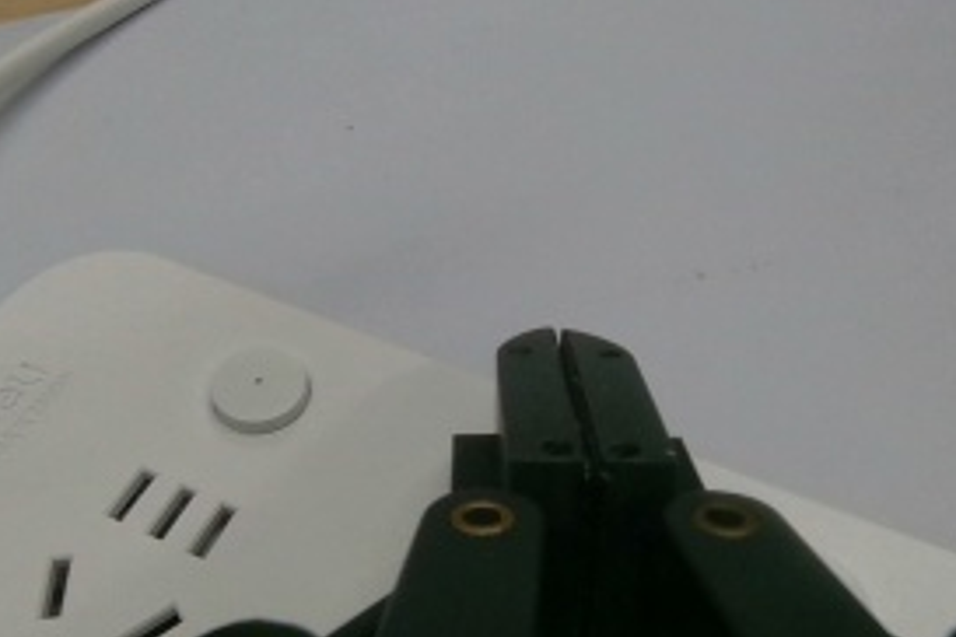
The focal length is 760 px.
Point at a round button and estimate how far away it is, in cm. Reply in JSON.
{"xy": [260, 397], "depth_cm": 11.1}
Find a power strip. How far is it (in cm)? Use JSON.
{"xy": [92, 477], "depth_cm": 10.3}
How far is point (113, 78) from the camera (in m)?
0.206
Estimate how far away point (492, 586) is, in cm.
6.2
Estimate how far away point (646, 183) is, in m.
0.198
